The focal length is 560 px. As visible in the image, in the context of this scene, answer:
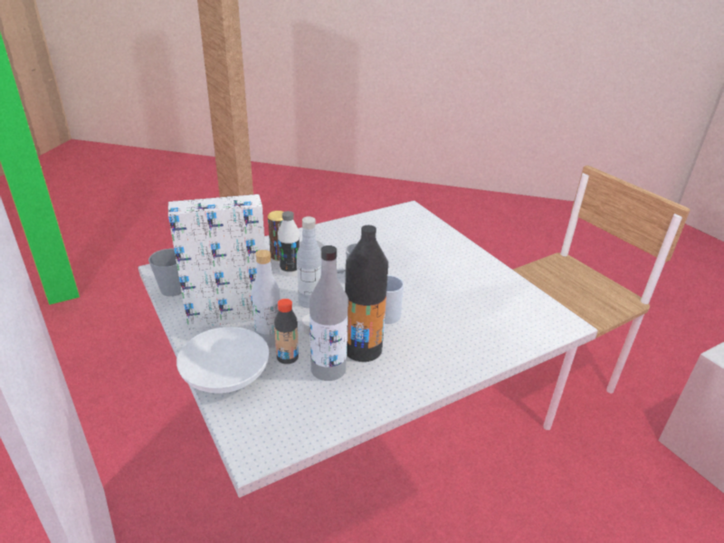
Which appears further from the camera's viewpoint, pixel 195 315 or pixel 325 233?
pixel 325 233

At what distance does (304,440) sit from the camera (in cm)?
104.5

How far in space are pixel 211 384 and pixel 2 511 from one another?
1173mm

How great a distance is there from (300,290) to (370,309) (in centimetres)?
27.6

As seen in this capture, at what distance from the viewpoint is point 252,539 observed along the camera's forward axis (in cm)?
173.1

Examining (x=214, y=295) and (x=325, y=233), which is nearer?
(x=214, y=295)

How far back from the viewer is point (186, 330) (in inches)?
50.97

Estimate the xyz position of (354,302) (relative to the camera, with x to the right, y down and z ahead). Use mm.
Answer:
(-16, 64, 1146)

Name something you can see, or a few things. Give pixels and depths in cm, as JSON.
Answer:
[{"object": "bottle", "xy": [308, 262], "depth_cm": 130.9}, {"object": "bowl", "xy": [223, 359], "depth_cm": 121.2}]

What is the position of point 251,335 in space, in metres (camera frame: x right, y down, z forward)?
(-0.243, 0.140, 1.227)

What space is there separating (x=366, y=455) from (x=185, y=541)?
2.139 ft

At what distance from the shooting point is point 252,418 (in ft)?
3.556

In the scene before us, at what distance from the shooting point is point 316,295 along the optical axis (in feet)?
3.537

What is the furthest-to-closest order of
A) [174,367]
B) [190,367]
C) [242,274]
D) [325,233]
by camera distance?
[174,367] > [325,233] > [242,274] > [190,367]

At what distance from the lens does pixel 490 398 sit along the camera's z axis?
226.5 cm

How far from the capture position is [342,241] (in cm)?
166.1

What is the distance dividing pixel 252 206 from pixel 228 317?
29.0 centimetres

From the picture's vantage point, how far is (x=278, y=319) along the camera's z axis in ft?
3.799
